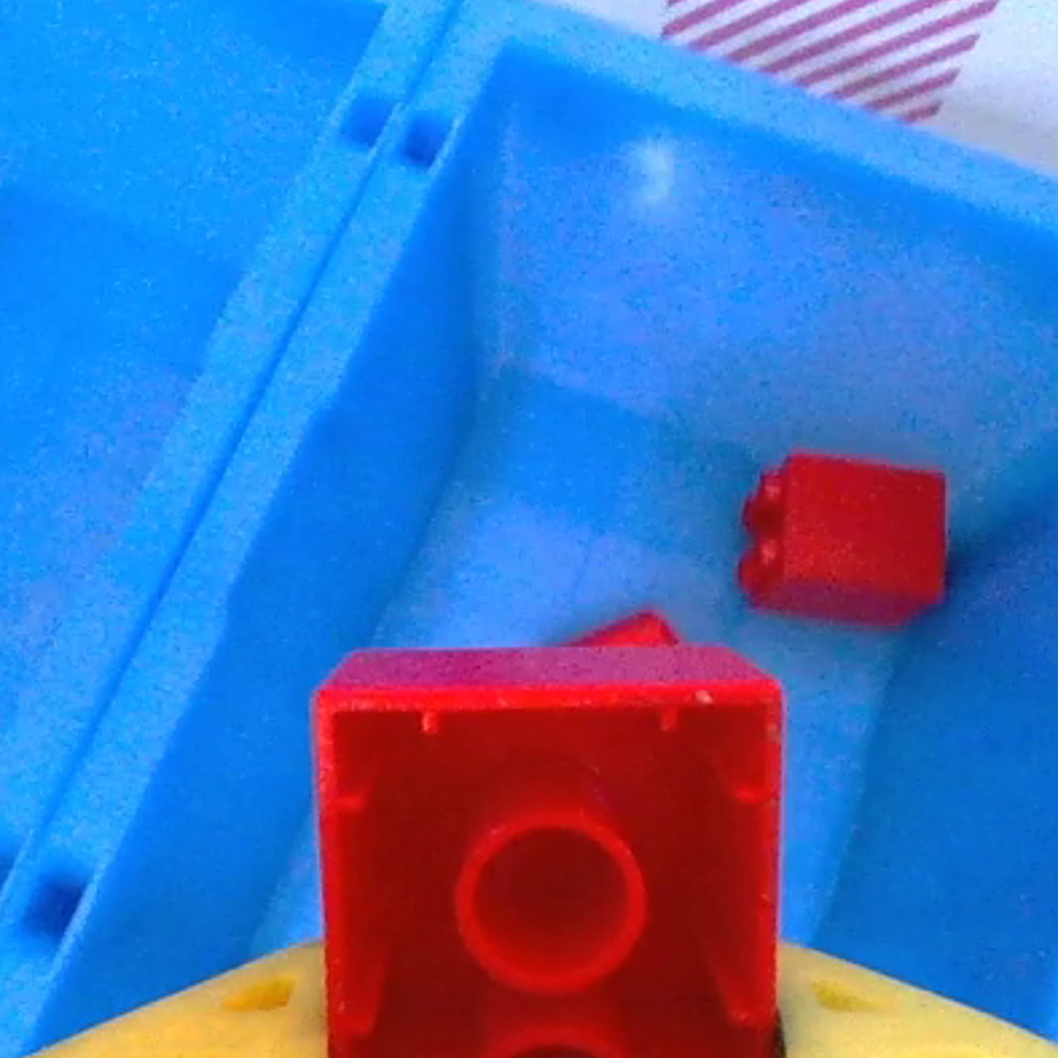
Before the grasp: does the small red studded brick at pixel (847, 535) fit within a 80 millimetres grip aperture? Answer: Yes
